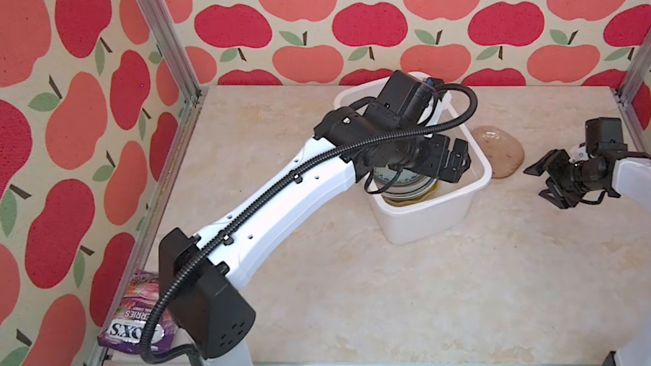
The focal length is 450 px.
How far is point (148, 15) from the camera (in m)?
1.053
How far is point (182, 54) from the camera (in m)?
1.176
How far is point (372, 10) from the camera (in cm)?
109.1
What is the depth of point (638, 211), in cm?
100.3
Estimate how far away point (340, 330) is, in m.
0.846
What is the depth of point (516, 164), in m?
1.058
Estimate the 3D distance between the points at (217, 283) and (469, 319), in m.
0.571
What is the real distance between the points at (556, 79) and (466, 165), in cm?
66.3
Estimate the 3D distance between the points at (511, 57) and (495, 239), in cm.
49.2
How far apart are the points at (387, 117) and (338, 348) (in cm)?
48.5
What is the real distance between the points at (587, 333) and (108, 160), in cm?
97.8
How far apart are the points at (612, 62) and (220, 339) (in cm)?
114.1
